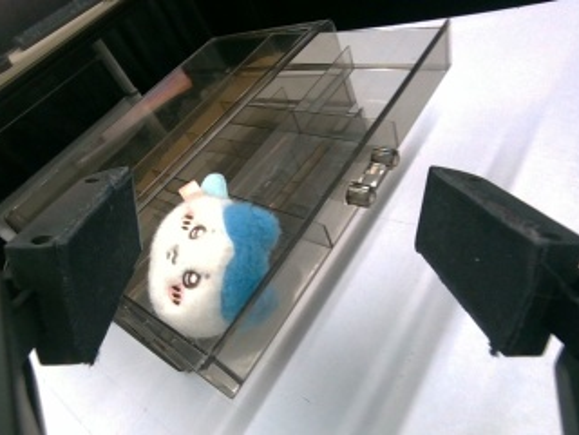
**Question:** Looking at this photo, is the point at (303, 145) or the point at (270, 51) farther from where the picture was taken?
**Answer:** The point at (270, 51)

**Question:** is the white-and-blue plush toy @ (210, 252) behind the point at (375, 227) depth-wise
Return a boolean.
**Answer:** False

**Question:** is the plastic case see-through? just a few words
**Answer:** yes, it's see-through

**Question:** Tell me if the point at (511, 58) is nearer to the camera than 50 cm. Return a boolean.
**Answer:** True

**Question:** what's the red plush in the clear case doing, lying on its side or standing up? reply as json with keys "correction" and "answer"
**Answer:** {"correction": "the plush isn't red, it's white and blue", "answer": "it's tilted over on its side"}

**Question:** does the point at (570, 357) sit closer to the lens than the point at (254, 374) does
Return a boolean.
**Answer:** True

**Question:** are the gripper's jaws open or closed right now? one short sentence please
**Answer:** the gripper's jaws are open.

